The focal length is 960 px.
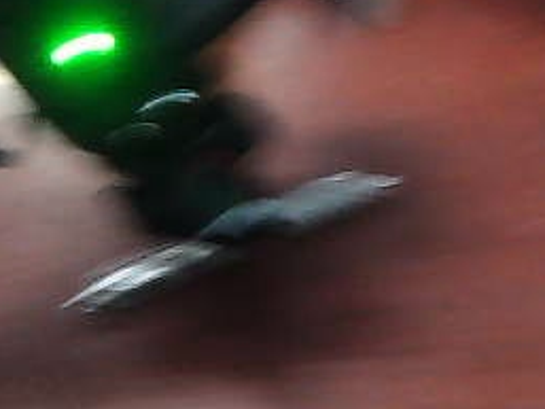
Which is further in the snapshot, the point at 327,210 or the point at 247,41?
the point at 247,41

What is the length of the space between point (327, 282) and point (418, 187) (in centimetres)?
6.4

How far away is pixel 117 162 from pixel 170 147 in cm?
2.0

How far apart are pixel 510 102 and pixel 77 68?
233 millimetres

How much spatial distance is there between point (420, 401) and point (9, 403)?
0.524 feet

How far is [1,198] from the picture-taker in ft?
1.435

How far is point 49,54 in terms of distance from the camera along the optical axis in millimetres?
289

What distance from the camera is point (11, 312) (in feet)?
1.307

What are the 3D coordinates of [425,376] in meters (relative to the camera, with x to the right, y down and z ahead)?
(0.059, 0.066, 0.367)

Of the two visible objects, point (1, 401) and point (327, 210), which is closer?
point (1, 401)

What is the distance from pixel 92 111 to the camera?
0.305m

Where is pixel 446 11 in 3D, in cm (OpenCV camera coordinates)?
(8.7, -9.6, 49.5)

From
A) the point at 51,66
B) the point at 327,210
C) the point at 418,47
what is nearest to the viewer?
the point at 51,66

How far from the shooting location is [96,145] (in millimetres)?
317

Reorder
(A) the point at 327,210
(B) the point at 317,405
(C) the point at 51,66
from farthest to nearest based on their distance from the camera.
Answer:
(A) the point at 327,210, (B) the point at 317,405, (C) the point at 51,66

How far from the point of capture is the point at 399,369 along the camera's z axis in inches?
14.54

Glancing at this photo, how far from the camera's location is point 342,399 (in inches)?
14.29

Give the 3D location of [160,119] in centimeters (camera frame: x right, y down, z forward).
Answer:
(-3.6, -2.7, 31.4)

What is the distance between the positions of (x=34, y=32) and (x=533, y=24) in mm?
284

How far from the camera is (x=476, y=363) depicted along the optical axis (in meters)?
0.369

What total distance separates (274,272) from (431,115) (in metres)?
0.112

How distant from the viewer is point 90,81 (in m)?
0.297
